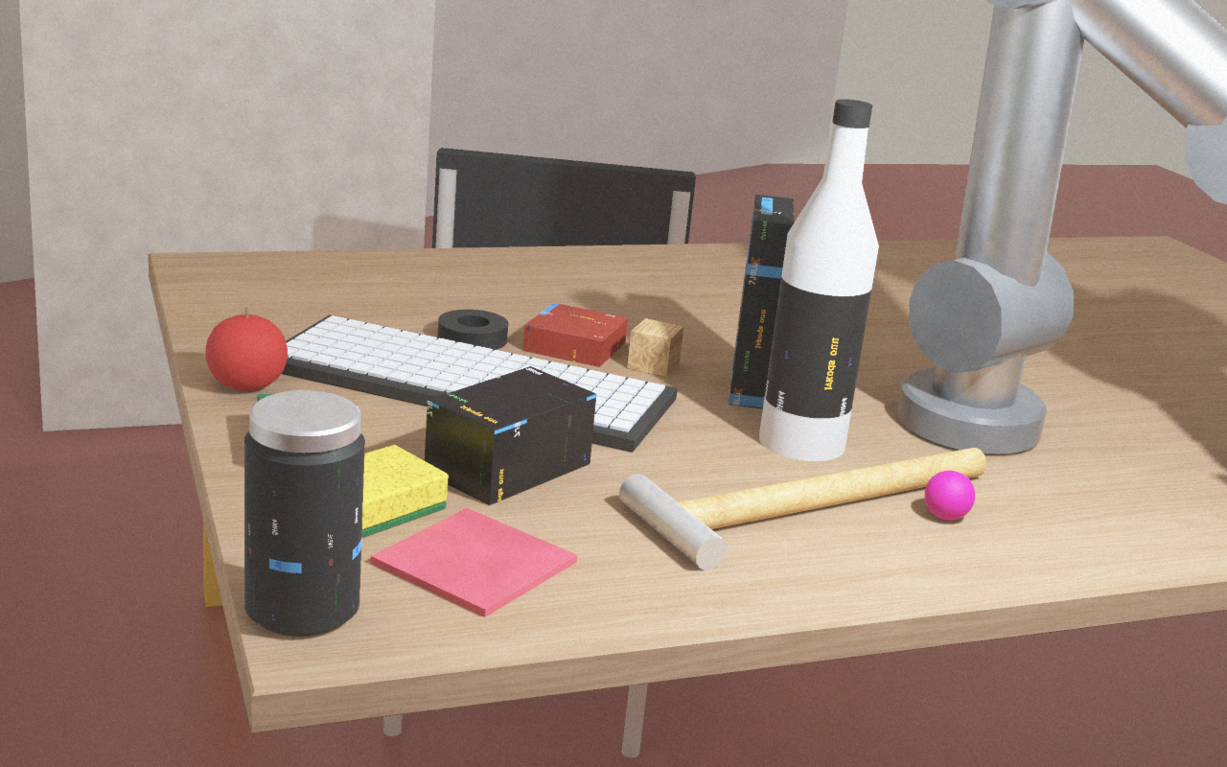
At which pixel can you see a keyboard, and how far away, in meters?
(459,366), 1.369 meters

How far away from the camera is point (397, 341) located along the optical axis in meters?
1.41

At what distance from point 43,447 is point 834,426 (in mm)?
2375

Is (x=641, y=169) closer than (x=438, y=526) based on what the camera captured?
No

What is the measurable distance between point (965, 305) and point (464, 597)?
0.54 metres

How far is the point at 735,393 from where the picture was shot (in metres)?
1.38

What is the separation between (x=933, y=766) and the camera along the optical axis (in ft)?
7.97

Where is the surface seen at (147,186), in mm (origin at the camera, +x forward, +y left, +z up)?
(3130, 973, 411)

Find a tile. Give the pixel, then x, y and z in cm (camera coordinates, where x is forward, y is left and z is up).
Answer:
(474,561), at (105.9, 9.8, -12.6)

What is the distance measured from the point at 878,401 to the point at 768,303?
16.6 cm

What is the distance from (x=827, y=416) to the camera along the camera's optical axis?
1272mm

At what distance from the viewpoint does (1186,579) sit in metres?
1.15

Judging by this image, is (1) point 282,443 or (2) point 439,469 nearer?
(1) point 282,443

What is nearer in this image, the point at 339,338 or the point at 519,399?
the point at 519,399

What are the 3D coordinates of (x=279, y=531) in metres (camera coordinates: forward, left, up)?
(0.926, 0.206, -0.091)

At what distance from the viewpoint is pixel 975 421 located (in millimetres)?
1318

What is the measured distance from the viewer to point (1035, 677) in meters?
2.71

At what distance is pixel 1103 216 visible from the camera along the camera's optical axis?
5.93 m

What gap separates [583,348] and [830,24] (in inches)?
199.65
